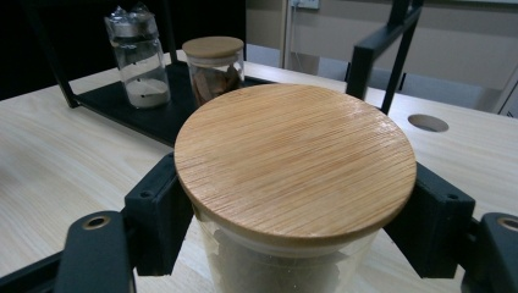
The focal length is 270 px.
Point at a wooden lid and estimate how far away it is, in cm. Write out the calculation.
Pixel: (296, 160)
Edges: (176, 166), (414, 166)
Span in the image = 414 − 176 = 238 px
True span ≈ 5.5 cm
Depth = focal length × true span / span in the image = 270 × 5.5 / 238 = 6.2 cm
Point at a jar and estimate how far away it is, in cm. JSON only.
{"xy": [213, 51], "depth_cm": 27.3}
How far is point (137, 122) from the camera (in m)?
0.318
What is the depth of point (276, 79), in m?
0.466
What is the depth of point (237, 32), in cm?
146.7
